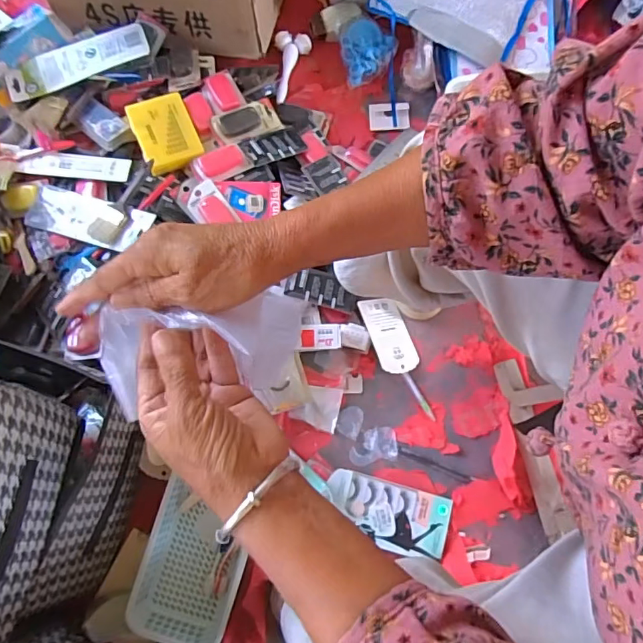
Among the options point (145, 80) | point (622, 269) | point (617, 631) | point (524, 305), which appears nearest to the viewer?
point (617, 631)

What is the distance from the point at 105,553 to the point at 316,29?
93.9 centimetres

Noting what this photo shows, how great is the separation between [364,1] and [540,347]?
782 millimetres

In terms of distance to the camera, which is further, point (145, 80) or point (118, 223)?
point (145, 80)

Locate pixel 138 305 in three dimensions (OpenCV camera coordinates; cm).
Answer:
(-11.3, -1.0, 30.3)

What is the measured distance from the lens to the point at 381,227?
0.31 metres

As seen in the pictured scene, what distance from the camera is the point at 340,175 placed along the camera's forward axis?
2.657 feet

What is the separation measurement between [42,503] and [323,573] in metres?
0.41

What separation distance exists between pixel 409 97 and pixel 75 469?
0.81m

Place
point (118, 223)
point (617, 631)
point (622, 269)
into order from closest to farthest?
point (617, 631), point (622, 269), point (118, 223)

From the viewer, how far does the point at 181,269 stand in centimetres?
28.4

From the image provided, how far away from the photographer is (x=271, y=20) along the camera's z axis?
2.894 ft

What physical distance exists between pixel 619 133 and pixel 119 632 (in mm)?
795

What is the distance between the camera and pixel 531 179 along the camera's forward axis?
10.95 inches

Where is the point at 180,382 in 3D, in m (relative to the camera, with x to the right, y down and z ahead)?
(-0.079, 0.034, 0.275)

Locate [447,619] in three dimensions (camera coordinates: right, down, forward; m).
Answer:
(0.064, 0.152, 0.250)

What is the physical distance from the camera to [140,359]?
1.007 feet

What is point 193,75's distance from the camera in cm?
82.7

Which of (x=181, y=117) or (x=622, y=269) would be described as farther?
(x=181, y=117)

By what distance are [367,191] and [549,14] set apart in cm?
82.2

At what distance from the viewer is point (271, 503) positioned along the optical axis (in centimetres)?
27.0

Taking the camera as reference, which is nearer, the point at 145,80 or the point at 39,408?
the point at 39,408

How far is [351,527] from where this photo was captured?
281 mm
